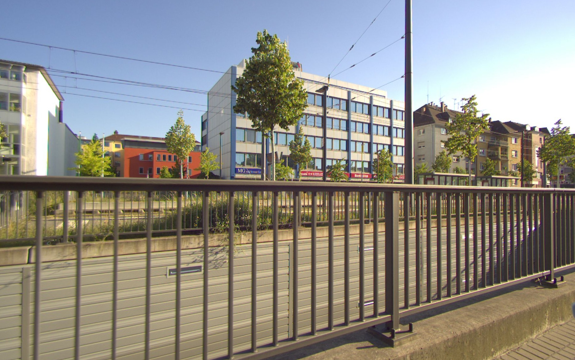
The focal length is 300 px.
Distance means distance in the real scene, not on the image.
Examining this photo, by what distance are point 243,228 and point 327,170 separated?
43.1m

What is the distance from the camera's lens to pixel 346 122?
52.0 meters

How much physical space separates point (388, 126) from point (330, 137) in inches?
546

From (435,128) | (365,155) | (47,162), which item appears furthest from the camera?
(435,128)

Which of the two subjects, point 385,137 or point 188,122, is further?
point 385,137

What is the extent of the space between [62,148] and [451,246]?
161ft

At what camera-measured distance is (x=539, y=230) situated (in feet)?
10.9

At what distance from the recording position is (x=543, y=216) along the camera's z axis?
3307 mm

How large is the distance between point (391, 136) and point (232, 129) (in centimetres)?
3129

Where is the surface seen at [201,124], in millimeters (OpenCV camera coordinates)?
(-19955, -12245, 70500)

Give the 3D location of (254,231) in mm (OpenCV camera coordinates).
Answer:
(-765, 1149, 7094)

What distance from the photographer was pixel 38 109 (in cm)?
3291

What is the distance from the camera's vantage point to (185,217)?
7248 millimetres

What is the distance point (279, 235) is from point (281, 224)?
576mm

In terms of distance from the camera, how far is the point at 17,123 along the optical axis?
3025 centimetres

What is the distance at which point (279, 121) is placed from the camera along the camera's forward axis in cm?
842

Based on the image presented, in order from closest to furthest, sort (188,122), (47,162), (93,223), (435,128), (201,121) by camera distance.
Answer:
(93,223) → (188,122) → (47,162) → (435,128) → (201,121)

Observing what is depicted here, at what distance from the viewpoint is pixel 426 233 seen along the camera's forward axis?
10.2 meters

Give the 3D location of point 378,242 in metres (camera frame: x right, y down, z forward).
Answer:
(2.71, 1.79, 8.97)

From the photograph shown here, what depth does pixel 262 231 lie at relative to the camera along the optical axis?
723 centimetres

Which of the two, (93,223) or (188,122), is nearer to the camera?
(93,223)

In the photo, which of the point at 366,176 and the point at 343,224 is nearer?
the point at 343,224

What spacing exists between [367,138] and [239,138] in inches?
944
